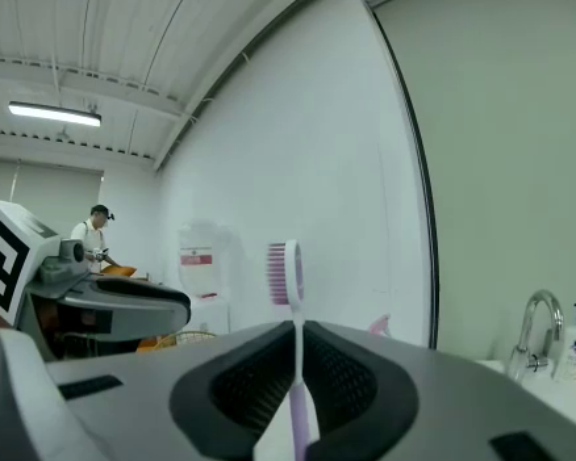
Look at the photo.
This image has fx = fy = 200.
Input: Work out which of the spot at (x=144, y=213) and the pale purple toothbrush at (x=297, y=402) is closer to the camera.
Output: pale purple toothbrush at (x=297, y=402)
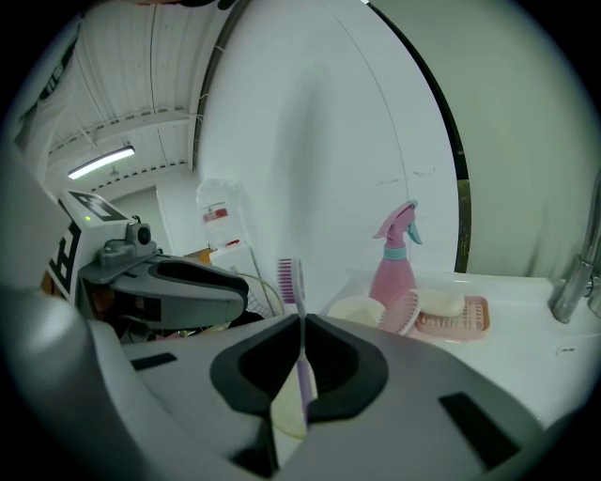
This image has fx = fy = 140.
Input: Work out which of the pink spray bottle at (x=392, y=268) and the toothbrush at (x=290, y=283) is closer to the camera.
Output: toothbrush
